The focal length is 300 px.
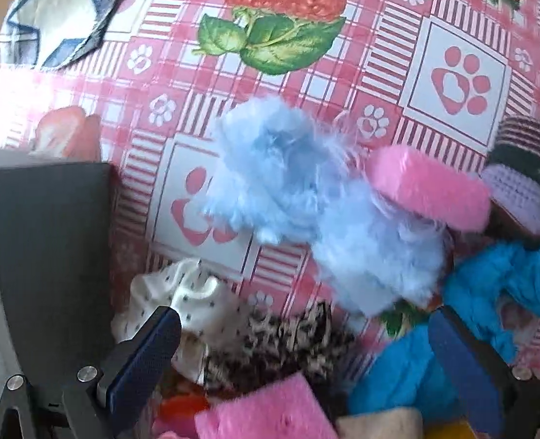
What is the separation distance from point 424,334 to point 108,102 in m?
0.24

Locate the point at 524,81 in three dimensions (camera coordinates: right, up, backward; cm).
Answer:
(17.3, 9.9, -13.4)

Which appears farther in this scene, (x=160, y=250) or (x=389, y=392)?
(x=160, y=250)

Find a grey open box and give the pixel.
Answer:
(9, 262)

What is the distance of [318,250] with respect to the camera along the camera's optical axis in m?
0.14

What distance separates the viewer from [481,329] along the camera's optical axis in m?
0.13

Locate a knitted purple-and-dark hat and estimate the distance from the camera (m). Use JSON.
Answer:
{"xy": [526, 180], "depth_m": 0.109}

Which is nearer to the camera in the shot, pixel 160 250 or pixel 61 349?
pixel 61 349

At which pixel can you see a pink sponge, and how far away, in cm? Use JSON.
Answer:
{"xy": [428, 184], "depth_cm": 9.2}

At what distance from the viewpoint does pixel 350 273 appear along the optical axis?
0.14 meters

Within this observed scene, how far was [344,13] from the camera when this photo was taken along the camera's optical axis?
0.14 meters

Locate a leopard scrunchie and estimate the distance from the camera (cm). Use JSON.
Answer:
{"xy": [282, 345], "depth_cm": 15.3}

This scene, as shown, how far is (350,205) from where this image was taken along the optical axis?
0.409 feet

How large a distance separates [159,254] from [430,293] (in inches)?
6.22

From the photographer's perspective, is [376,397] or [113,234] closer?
[376,397]

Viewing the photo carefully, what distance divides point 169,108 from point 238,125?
7.1 centimetres

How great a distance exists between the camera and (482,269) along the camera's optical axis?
0.14 metres

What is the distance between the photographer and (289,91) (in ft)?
0.51

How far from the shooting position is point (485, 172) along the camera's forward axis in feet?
0.44

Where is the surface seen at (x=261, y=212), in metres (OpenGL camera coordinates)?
(-0.004, 0.003, -0.134)

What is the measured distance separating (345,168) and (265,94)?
0.07 m

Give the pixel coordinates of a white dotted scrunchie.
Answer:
(175, 306)
